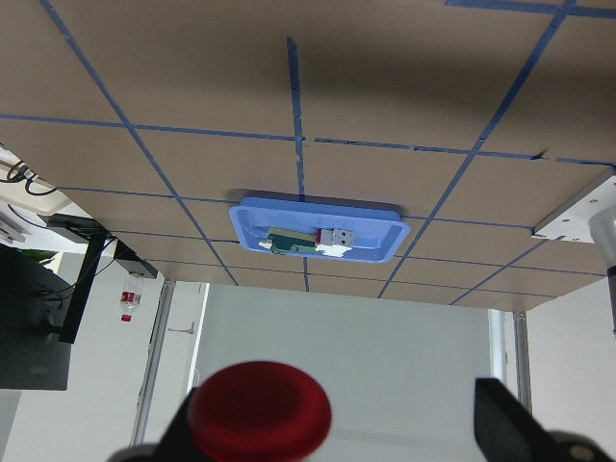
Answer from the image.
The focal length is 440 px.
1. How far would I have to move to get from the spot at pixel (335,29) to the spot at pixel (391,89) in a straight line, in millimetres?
106 mm.
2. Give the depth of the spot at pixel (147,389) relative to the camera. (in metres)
1.426 m.
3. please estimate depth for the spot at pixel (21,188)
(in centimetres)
99.2 cm.
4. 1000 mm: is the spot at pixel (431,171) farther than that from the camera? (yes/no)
No.
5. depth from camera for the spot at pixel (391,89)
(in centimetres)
50.2 cm.
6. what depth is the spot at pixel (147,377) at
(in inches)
56.0 in.
